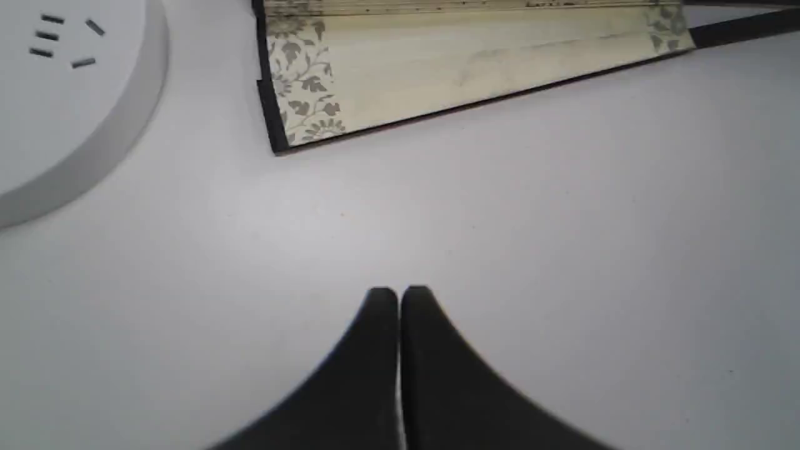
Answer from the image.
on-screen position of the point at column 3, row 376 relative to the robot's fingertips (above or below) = below
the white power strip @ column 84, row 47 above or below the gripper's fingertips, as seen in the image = above
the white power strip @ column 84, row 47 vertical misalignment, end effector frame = 4.9 centimetres up
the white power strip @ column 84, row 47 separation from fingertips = 15.4 centimetres
